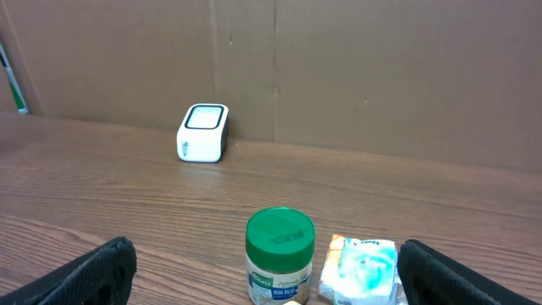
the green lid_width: 6 cm.
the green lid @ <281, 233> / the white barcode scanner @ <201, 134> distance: 34 cm.
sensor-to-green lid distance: 25 cm.
